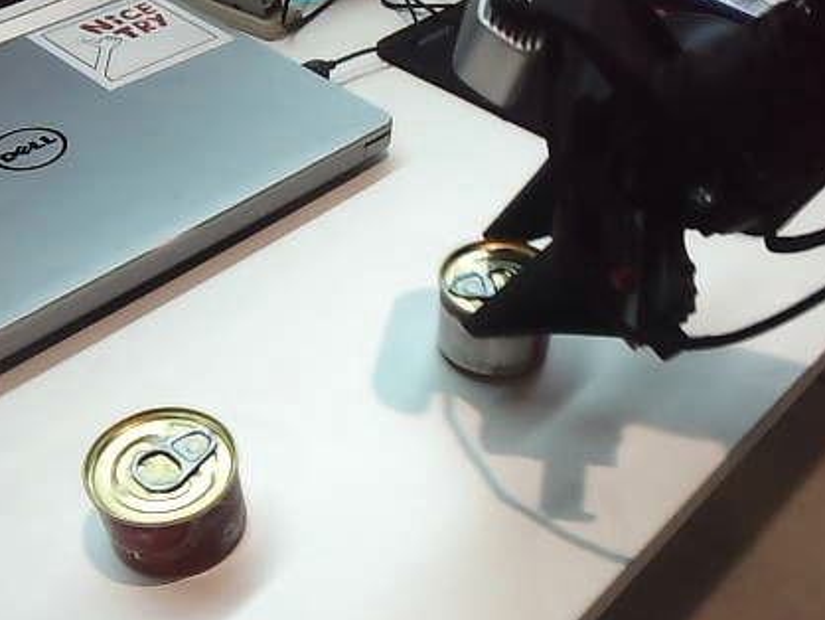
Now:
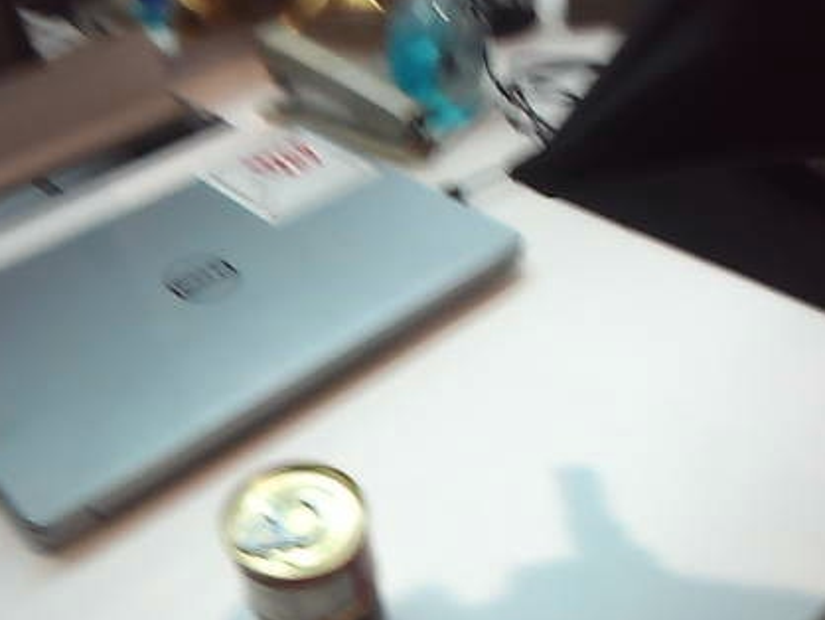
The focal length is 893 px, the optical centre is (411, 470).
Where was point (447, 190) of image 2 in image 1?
[308, 63]
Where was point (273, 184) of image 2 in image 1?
[111, 45]
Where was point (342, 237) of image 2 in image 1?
[191, 108]
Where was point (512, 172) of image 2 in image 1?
[380, 49]
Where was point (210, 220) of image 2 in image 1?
[37, 82]
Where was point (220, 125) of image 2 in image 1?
out of view
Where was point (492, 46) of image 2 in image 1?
out of view
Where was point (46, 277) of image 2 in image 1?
out of view
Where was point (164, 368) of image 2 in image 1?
out of view
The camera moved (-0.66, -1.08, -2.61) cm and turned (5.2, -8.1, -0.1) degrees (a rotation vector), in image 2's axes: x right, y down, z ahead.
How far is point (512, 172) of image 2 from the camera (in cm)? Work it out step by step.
In image 1: (380, 49)
Lens distortion: small
With the camera's turn undone = (380, 49) rotated by (-5.2, 8.1, 0.1) degrees = (506, 143)
Disparity in y = 143 - 172 = -29 px
Pixels from centre = 143 - 470 = -327 px
Depth = (focal length * move down - pixels from centre * move ahead) / disparity = (893 * (-1.08) - (-327) * (-2.61)) / (-29) = (-964.44 - 853.47) / (-29) = -1817.91 / (-29) = 62.7 cm
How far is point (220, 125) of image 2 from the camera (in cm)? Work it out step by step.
In image 1: out of view, so can't triangulate
Depth by eye: about 72.2 cm
